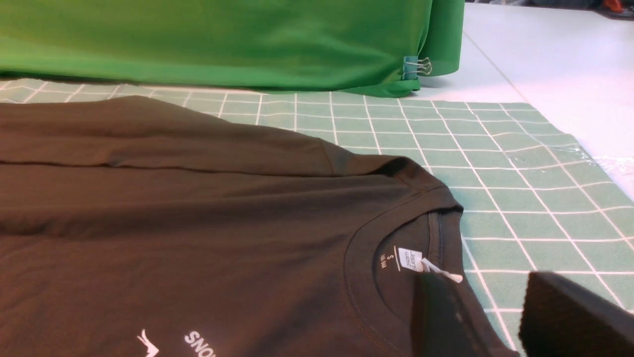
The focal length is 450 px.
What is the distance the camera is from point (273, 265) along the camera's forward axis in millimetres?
342

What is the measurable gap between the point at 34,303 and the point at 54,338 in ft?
0.127

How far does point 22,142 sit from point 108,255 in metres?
0.233

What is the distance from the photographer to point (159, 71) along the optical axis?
63.7cm

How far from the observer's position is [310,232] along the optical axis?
377 millimetres

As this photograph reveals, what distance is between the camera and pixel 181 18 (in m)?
0.613

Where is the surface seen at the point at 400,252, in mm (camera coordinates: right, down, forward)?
(60, 53, 363)

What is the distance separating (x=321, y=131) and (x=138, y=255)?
0.275 m

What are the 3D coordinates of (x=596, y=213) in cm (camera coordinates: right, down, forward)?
(25.4, 2.5, 42.5)

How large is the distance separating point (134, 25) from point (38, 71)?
0.149m

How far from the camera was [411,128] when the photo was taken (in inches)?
22.24

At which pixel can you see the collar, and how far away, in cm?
(396, 225), 39.0 cm

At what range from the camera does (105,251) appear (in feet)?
1.129

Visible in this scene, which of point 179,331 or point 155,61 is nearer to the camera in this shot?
point 179,331

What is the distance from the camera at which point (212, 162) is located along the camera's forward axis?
46.2 cm

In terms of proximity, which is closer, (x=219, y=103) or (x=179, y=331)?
(x=179, y=331)

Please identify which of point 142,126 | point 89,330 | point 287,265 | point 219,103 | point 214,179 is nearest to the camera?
point 89,330

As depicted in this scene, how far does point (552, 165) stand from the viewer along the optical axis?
49.8cm

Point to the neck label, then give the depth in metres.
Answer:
(410, 258), 0.358 metres
